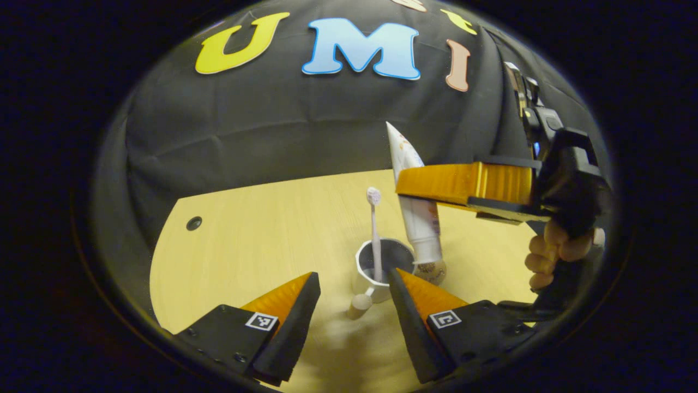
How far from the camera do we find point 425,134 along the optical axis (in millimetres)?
597

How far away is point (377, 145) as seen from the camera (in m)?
0.58

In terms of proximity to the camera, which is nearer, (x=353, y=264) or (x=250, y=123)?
(x=353, y=264)

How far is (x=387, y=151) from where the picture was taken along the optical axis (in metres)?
0.60

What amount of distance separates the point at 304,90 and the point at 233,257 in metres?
0.52

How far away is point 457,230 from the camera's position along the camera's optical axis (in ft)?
1.28

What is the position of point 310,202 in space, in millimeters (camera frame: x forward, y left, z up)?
(449, 100, -5)

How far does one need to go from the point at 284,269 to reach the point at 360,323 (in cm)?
16.9

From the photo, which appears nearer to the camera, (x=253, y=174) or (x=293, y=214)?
(x=293, y=214)

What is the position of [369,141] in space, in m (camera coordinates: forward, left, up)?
(0.559, -0.072, 0.227)

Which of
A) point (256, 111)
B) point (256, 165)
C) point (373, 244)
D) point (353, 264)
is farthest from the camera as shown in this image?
point (256, 165)

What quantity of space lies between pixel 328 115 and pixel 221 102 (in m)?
0.35

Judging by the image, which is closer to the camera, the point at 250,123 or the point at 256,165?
the point at 250,123

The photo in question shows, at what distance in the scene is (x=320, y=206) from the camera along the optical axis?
438 millimetres

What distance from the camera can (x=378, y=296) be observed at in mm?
202

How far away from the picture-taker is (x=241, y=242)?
312 mm

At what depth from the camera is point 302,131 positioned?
48.1 cm

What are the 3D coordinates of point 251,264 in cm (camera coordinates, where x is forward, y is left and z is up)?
(27.4, 18.5, -13.8)

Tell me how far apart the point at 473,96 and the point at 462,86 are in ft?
0.27

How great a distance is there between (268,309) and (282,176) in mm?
535

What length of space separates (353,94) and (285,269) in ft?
1.82

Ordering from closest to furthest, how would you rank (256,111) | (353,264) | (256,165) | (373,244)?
(373,244) → (353,264) → (256,111) → (256,165)

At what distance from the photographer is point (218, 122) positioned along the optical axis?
0.37 m
